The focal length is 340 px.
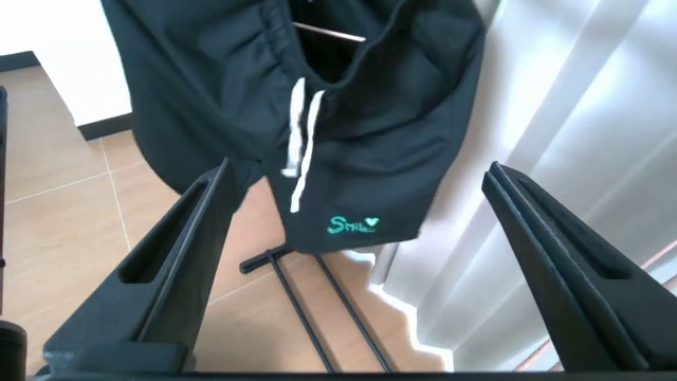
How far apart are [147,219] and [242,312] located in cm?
57.0

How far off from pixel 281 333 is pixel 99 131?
52.23 inches

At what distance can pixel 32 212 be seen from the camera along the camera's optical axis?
132.9 centimetres

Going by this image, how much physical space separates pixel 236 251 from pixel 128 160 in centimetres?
71.0

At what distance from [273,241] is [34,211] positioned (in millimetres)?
948

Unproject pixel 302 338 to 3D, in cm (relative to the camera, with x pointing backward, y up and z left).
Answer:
(-117.4, -50.3, 11.1)

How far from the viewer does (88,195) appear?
1.422m

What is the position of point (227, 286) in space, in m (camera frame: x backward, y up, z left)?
(-1.273, -0.352, 0.397)

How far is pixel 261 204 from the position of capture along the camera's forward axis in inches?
60.14

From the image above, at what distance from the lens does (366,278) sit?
1.331 m

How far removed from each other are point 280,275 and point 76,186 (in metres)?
0.970

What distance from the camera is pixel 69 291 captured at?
1167 mm

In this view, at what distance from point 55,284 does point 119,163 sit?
1.940 ft

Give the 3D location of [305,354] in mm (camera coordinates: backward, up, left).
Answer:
(-1143, -543, 98)

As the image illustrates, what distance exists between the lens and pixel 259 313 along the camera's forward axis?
1219 millimetres

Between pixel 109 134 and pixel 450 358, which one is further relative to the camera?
pixel 109 134

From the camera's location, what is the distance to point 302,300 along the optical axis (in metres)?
1.256

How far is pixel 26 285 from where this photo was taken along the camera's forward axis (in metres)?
1.149

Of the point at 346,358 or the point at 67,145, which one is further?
the point at 67,145

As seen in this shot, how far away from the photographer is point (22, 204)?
1.344m
